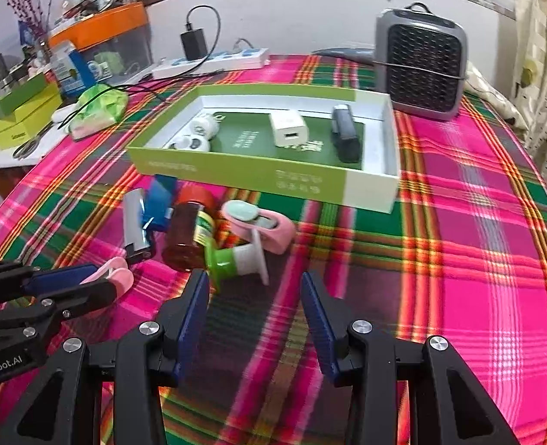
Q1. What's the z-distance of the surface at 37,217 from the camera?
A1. 0.224m

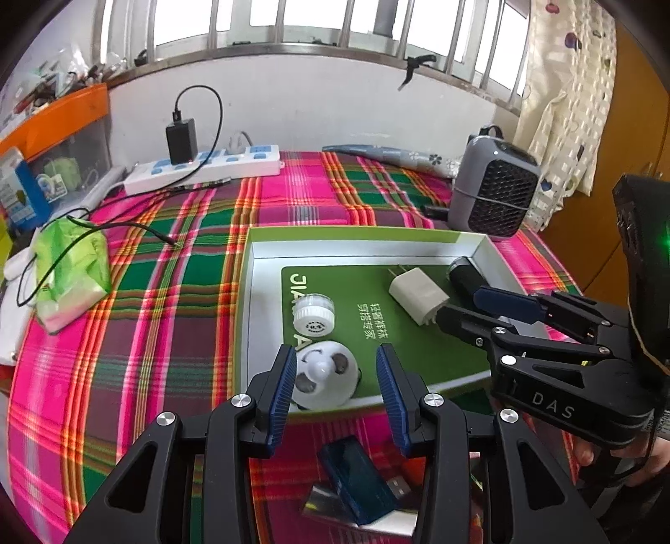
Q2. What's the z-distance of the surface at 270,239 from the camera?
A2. 0.210m

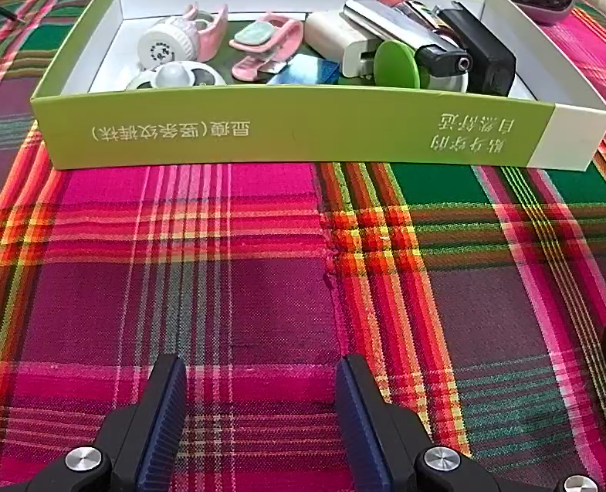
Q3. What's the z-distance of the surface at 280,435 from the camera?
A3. 0.117m

